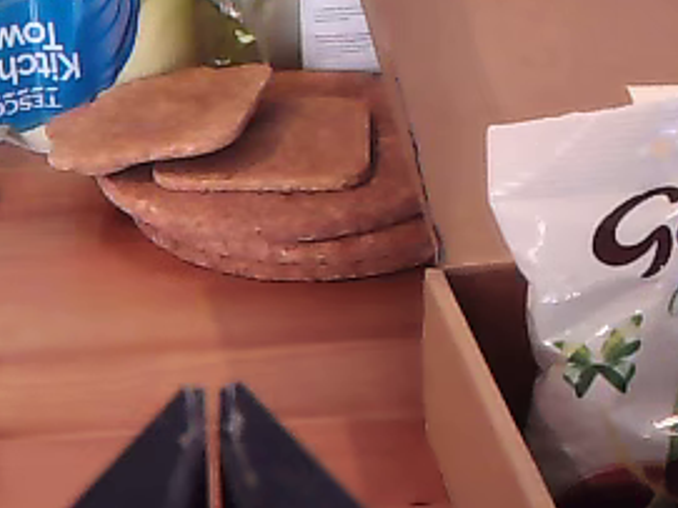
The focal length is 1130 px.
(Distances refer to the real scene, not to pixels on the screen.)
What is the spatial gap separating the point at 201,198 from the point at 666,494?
0.727ft

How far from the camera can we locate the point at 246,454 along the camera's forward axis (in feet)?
0.371

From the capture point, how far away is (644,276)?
30.6 cm

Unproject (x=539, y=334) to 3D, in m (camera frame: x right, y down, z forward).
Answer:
(0.053, 0.021, 0.318)

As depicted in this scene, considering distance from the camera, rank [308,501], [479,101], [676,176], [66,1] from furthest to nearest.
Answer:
[66,1] > [479,101] > [676,176] > [308,501]

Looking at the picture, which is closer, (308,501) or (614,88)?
(308,501)

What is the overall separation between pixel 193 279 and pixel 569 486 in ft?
0.664

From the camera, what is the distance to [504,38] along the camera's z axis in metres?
0.453

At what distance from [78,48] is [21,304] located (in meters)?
0.171

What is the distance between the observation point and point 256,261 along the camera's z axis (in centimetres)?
46.9

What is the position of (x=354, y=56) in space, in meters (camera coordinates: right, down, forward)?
(0.009, -0.110, 0.631)

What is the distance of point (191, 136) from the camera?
0.466m

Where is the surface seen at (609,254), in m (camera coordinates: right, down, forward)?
(0.069, 0.000, 0.309)

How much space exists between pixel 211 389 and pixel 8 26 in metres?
0.260

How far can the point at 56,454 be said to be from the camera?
382 millimetres

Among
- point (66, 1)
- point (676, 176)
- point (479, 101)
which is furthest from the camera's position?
point (66, 1)

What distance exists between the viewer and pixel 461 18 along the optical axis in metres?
0.467

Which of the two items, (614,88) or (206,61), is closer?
(614,88)

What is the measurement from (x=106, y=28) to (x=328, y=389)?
10.41 inches

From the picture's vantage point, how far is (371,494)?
0.365 m

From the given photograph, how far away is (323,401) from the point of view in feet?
1.325

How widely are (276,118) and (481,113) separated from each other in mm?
121

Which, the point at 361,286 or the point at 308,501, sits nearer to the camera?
the point at 308,501
